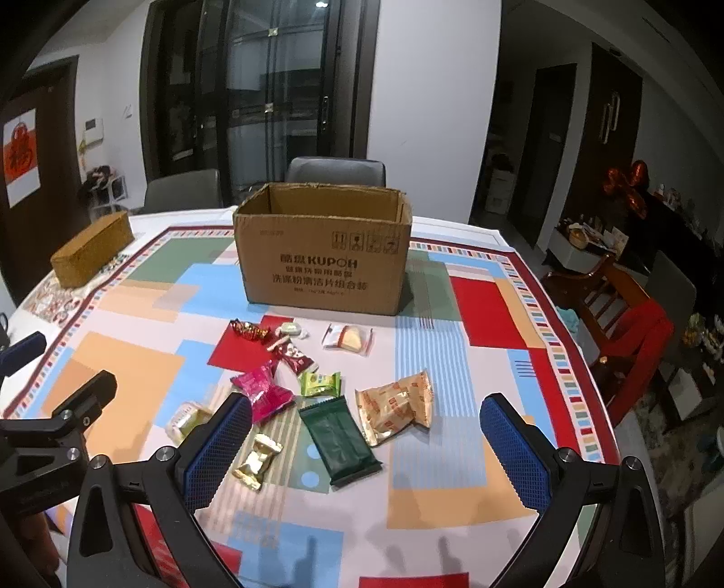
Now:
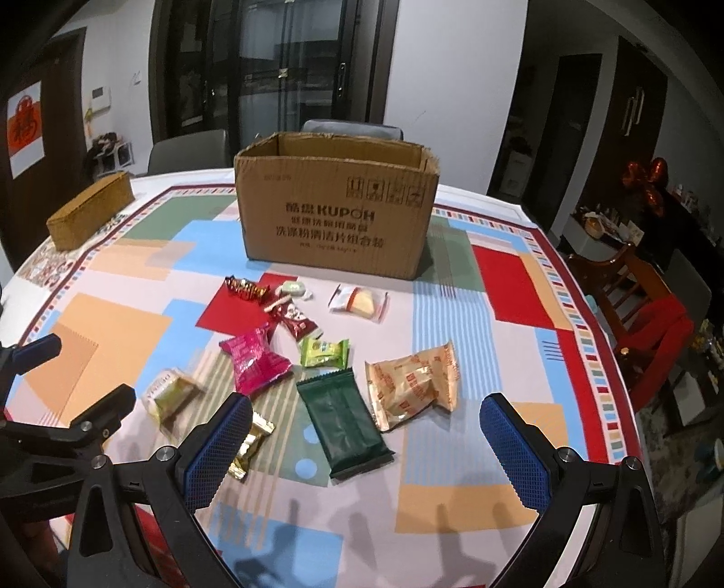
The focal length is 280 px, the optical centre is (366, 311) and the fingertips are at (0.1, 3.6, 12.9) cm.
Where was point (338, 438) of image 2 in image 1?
[336, 453]
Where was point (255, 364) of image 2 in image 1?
[264, 396]
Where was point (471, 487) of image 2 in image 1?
[451, 489]
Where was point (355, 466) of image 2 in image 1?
[351, 474]
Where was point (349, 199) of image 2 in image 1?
[334, 250]
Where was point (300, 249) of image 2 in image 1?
[295, 293]
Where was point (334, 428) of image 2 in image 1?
[332, 446]
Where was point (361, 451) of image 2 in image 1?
[355, 463]
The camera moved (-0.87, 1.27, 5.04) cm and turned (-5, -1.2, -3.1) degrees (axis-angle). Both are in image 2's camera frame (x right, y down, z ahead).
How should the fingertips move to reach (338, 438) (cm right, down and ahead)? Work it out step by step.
Match in image 1: (336, 453)
Lens distortion: too large to triangulate
Depth ≈ 19.9 cm
Right of the camera ≈ -2.1 cm
Down from the camera ≈ 9.7 cm
Offset = (right, down, depth) − fingertips = (-2.1, 9.7, 19.9) − (0.1, 3.6, 12.9) = (-2.2, 6.1, 7.0) cm
Between the fingers? no
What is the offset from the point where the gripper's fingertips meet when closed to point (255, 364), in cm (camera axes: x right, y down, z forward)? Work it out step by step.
Match in image 1: (264, 396)
Lens distortion: too large to triangulate
Depth ≈ 22.0 cm
Right of the camera ≈ -9.3 cm
Down from the camera ≈ 4.4 cm
Offset = (right, down, depth) − fingertips = (-9.3, 4.4, 22.0) − (0.1, 3.6, 12.9) = (-9.4, 0.8, 9.1) cm
Between the fingers? no
